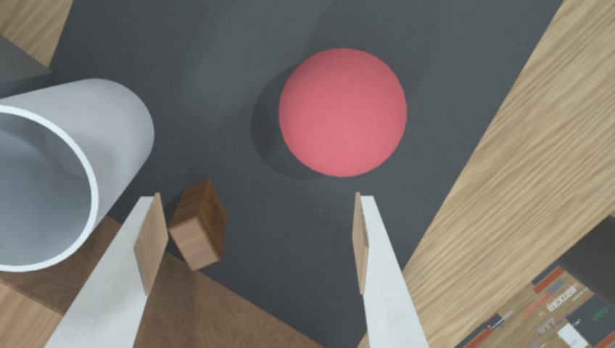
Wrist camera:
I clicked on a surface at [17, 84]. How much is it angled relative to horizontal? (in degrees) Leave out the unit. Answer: 90
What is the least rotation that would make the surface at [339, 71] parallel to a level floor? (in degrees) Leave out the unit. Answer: 50
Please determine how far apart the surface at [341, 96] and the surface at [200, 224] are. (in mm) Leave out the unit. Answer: 77
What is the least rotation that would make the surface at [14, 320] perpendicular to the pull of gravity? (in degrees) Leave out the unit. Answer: 0
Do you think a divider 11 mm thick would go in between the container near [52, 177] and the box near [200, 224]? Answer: yes
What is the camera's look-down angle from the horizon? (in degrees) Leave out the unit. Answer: 72
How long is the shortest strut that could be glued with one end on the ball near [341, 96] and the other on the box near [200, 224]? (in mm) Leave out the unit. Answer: 45
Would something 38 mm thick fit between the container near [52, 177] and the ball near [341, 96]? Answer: yes
